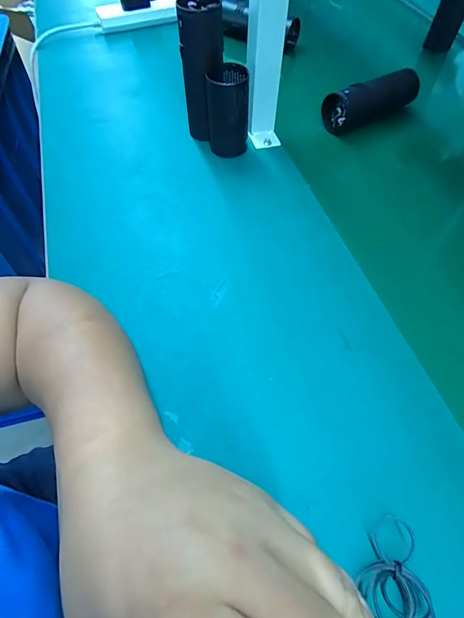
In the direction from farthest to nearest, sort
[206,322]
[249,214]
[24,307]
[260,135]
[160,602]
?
[260,135] → [249,214] → [206,322] → [24,307] → [160,602]

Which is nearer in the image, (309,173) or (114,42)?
(309,173)

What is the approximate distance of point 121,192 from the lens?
0.493 meters

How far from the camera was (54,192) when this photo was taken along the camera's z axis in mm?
513

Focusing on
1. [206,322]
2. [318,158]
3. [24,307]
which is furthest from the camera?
[318,158]

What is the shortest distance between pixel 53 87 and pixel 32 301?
560mm

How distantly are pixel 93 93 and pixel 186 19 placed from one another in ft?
0.889

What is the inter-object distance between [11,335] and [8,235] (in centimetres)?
48.0

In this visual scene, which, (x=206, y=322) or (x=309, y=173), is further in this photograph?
(x=309, y=173)

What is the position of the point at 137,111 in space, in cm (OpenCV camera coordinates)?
(-15.3, -32.0, 59.3)

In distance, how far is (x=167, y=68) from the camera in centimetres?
66.0

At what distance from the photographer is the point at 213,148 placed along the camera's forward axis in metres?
0.540

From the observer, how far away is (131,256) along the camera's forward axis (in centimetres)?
43.3

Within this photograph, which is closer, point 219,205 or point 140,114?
point 219,205

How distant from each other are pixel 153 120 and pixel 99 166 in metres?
0.125

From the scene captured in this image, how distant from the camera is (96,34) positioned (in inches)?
28.86

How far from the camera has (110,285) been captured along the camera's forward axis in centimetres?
41.4

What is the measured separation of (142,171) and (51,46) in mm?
427

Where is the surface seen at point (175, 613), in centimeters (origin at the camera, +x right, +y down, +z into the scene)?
(-1.5, 8.2, 9.9)

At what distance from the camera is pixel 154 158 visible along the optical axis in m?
0.530

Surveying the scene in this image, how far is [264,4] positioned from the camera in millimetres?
433

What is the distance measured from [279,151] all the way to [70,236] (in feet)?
1.031

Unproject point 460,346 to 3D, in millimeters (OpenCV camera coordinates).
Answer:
(444, 73, 714)
